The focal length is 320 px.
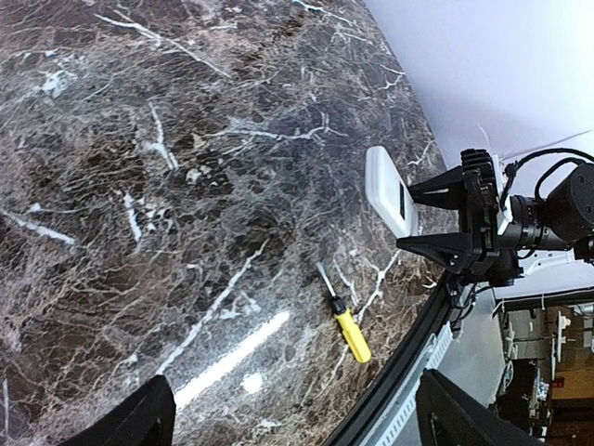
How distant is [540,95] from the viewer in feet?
1.72

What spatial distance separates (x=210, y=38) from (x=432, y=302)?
544 millimetres

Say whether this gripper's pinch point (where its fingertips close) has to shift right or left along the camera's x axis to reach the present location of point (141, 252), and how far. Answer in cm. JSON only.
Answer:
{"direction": "left", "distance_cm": 12.3}

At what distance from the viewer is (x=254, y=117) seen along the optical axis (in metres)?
0.34

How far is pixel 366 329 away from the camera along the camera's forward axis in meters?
0.40

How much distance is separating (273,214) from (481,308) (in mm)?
660

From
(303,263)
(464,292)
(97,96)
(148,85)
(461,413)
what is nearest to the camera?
(461,413)

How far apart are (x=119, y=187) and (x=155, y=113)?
0.08 metres

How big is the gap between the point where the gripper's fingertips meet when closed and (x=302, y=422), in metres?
0.27

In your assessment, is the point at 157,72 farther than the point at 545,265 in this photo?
No

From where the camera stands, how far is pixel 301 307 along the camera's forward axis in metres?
0.34

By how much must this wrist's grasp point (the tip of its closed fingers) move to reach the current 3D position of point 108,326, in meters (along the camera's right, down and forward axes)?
(-0.142, 0.025, 0.117)

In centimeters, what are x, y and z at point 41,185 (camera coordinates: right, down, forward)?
(-19.2, -3.0, 19.4)

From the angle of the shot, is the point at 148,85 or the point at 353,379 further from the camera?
the point at 353,379

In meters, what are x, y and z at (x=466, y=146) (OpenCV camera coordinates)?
(0.448, -0.197, 0.706)

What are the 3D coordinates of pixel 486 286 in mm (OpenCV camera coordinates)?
(461, 145, 637)

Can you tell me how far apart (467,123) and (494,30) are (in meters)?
0.25

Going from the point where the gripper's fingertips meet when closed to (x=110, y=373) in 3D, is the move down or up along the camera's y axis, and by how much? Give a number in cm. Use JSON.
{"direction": "down", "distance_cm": 6.2}

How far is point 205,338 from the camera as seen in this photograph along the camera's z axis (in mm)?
260

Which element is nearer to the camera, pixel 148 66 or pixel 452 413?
pixel 452 413

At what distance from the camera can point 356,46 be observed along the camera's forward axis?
0.54 meters

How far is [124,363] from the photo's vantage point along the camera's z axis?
0.692ft

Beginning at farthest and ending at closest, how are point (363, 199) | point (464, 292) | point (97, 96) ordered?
point (464, 292) → point (363, 199) → point (97, 96)

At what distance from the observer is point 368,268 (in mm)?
419

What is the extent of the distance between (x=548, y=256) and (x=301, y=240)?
0.47 meters

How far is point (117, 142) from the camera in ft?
0.79

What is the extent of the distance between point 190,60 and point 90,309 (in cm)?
26.3
